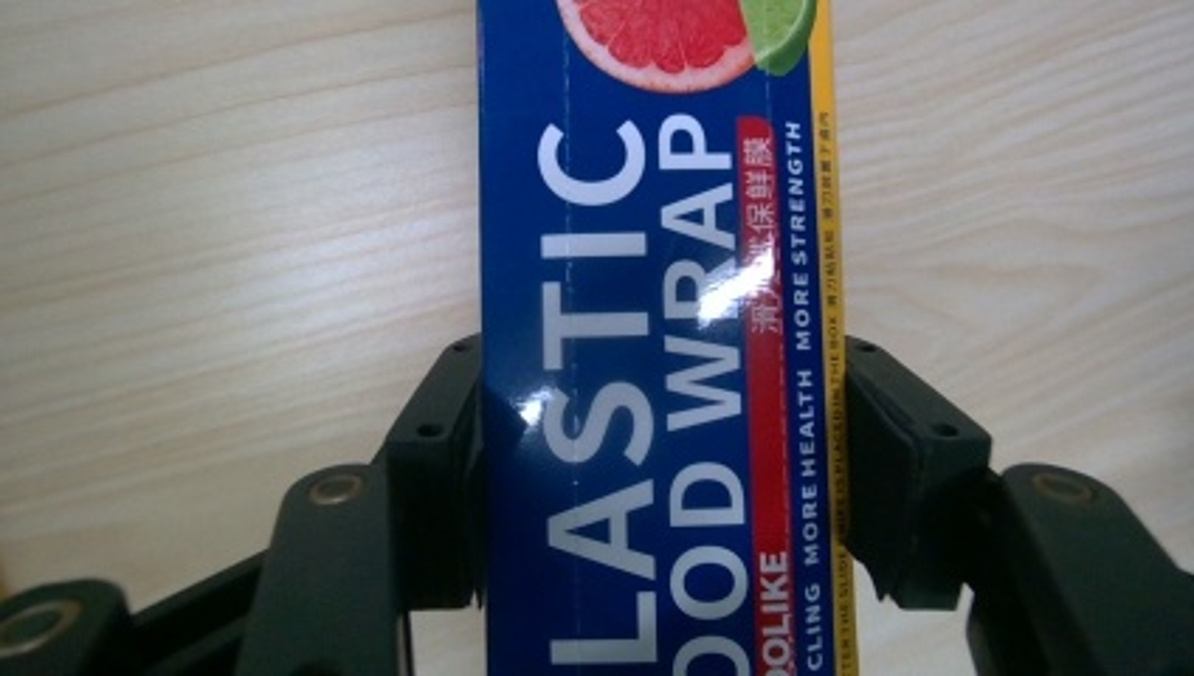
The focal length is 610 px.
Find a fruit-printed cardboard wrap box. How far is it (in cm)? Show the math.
Position in the image: (660, 266)
Edges: (486, 340), (841, 332)
Size in pixels = √((841 - 486)² + (340 - 332)²) = 355 px
True size ≈ 5.0 cm
Distance from the camera = focal length · true size / size in pixels = 610 · 5.0 / 355 = 8.6 cm
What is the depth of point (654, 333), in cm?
8.4
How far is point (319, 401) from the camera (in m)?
0.171
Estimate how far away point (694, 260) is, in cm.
8.5
